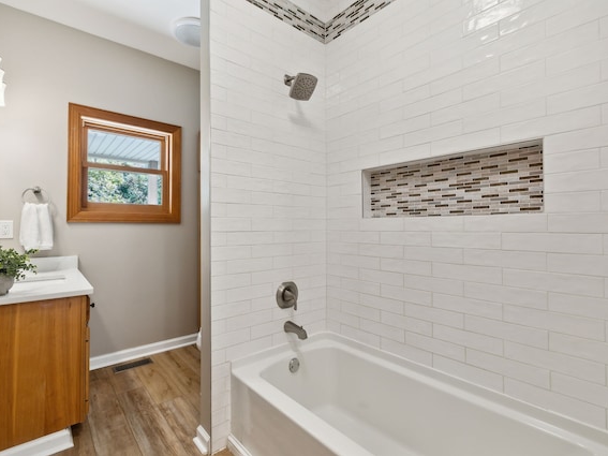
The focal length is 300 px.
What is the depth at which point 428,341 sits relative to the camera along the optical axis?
1534 millimetres

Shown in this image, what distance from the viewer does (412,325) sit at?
160 centimetres

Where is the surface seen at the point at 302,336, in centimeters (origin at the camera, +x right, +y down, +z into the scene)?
(-1, 64, 175)

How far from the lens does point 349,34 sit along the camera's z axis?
75.9 inches

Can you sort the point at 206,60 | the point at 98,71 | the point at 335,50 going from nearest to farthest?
the point at 206,60 → the point at 335,50 → the point at 98,71

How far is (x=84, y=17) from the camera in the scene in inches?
88.8

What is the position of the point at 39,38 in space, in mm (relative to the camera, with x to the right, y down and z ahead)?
(-2060, -1473, 2231)

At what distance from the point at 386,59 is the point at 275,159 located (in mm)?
851

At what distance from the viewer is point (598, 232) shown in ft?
3.55

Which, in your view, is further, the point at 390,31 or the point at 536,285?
the point at 390,31

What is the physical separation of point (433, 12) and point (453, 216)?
3.36ft

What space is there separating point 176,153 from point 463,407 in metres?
2.94

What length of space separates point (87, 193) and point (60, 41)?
122 cm

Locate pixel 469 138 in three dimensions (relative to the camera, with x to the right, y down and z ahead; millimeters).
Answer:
(761, -412, 1390)

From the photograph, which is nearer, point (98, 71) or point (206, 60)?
point (206, 60)

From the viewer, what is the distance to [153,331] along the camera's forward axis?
2.76m

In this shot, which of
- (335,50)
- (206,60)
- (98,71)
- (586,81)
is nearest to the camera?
(586,81)

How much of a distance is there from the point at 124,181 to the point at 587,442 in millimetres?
3336

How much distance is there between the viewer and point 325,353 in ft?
6.28

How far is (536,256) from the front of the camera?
121cm

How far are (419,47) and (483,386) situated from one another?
5.48ft

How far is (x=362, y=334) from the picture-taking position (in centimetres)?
184

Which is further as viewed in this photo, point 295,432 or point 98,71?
point 98,71
